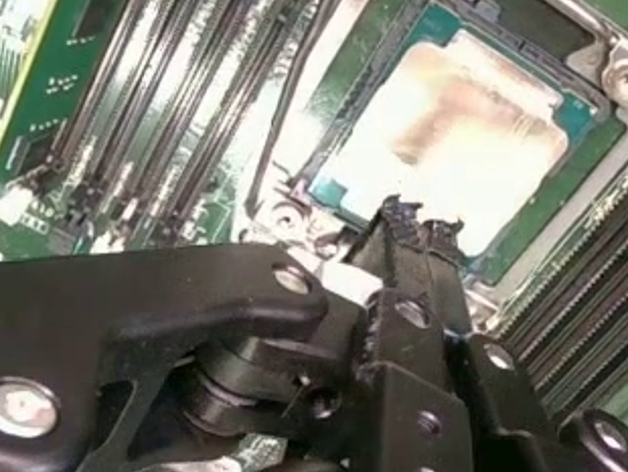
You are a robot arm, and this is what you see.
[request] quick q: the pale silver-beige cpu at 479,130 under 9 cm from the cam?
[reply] nope
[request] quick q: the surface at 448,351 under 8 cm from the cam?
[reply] nope
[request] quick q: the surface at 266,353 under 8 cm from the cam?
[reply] nope
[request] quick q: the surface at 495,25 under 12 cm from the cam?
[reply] nope
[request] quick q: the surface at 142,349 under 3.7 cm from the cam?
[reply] nope
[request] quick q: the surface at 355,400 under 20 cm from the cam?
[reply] yep
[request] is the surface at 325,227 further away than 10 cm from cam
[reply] yep
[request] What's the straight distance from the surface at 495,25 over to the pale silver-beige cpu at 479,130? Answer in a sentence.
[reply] Measured point to point, the surface at 495,25 and the pale silver-beige cpu at 479,130 are 2.2 cm apart.
